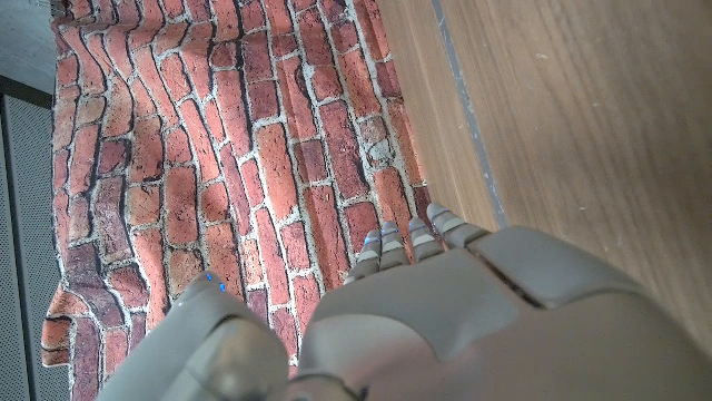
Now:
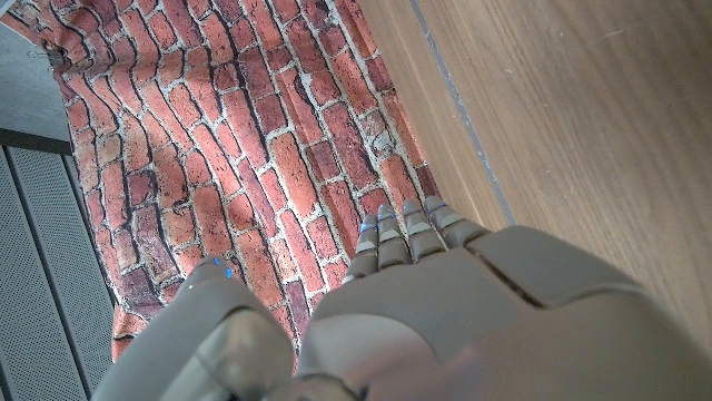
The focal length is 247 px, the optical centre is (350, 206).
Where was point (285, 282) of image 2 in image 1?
[249, 288]
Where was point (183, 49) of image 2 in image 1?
[188, 22]
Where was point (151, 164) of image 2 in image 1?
[130, 133]
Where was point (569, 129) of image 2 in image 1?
[633, 144]
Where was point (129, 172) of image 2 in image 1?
[105, 137]
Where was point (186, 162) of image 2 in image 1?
[168, 137]
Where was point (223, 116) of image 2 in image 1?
[212, 94]
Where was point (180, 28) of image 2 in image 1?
[190, 0]
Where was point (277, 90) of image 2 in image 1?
[275, 77]
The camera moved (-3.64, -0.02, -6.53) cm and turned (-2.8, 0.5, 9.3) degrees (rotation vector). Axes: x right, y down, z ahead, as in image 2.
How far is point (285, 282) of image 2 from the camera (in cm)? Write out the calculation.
In image 1: (249, 288)
Lens distortion: small, but non-square pixels can throw off triangulation
Depth by eye: about 61.3 cm
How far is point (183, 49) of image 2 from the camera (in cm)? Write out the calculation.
In image 1: (188, 22)
Lens distortion: small, but non-square pixels can throw off triangulation
Depth by eye: about 72.9 cm
